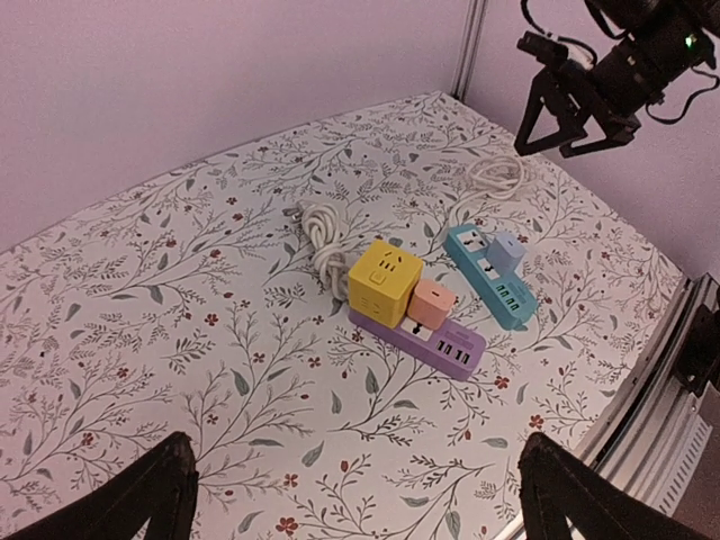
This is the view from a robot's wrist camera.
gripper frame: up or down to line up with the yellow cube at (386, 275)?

down

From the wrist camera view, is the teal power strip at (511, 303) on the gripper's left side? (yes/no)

no

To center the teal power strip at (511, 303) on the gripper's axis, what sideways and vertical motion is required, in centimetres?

19.0 centimetres to the right and 14.4 centimetres down

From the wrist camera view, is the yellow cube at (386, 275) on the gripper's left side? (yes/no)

no

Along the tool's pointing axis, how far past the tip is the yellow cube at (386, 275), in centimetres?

around 28.0 centimetres

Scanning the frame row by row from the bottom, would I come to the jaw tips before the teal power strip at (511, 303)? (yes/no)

yes

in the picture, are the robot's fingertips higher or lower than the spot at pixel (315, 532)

higher

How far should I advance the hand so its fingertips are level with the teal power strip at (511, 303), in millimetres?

around 323 millimetres

